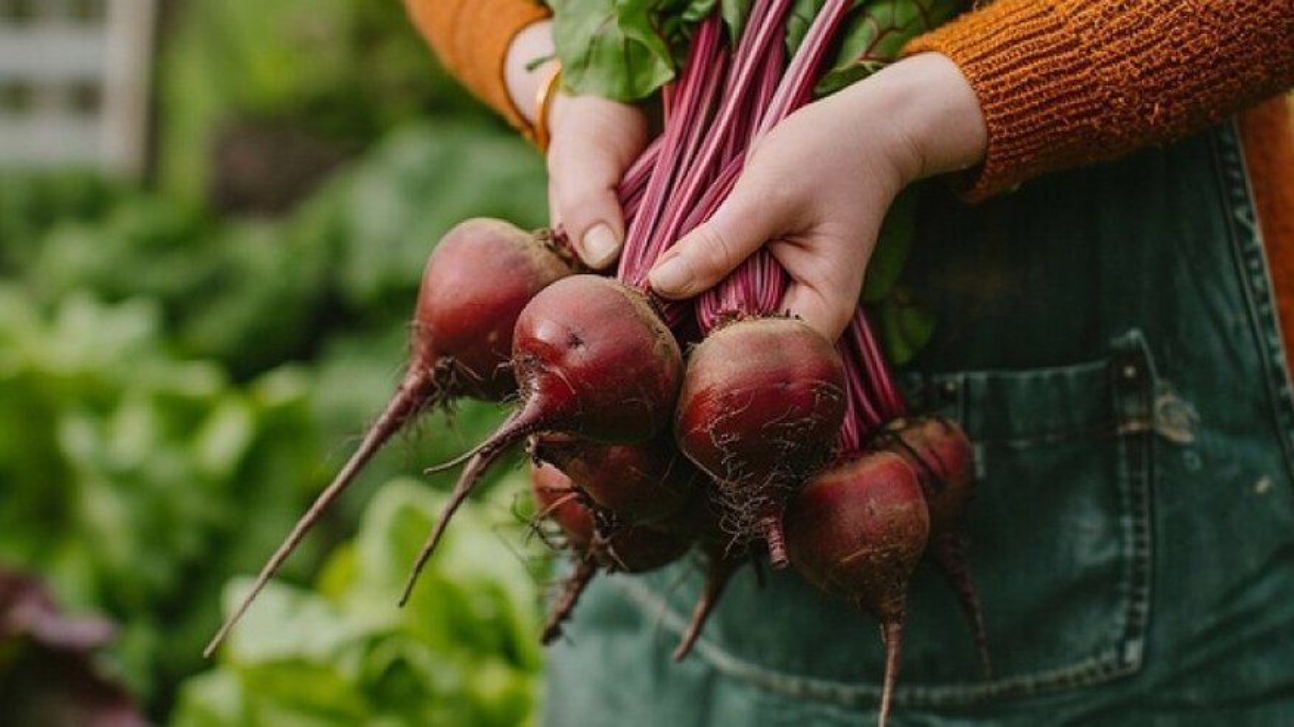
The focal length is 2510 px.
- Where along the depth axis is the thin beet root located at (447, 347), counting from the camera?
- 40.2 inches
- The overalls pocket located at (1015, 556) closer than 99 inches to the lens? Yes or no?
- yes
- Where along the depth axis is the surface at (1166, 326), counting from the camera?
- 41.6 inches
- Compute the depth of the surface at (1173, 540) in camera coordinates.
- 41.7 inches
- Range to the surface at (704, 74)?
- 40.2 inches
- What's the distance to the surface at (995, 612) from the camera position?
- 42.3 inches
